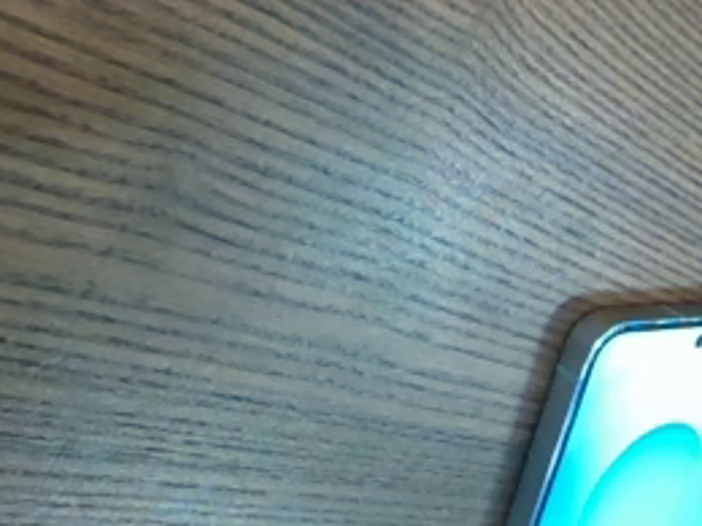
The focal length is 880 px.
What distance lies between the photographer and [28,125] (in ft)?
0.337

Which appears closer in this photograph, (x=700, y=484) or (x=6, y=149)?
(x=6, y=149)

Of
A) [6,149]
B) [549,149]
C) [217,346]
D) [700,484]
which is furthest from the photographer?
[700,484]

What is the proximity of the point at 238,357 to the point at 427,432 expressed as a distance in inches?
1.84

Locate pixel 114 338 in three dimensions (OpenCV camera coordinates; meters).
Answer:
(-0.032, 0.010, 0.120)

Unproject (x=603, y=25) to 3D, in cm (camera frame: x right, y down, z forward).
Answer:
(4.3, -4.1, 14.6)

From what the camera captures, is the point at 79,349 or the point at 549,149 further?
the point at 549,149

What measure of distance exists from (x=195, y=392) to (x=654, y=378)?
101mm

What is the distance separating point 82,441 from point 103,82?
51mm

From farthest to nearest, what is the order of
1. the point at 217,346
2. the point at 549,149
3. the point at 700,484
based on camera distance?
the point at 700,484 → the point at 549,149 → the point at 217,346

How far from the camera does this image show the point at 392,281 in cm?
14.4

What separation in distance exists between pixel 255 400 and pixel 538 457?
0.069 meters

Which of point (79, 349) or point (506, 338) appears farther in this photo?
point (506, 338)

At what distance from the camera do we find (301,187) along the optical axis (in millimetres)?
127

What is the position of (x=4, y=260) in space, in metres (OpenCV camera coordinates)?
(-0.042, 0.000, 0.108)

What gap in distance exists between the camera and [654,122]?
164 millimetres

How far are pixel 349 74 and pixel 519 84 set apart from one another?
33 mm

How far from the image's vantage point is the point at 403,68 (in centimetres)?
12.7

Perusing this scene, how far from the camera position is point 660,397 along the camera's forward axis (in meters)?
0.187

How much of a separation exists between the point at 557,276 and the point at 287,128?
2.72 inches

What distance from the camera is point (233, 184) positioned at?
12.0 centimetres

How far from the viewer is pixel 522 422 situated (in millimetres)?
179

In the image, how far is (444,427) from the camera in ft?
0.543
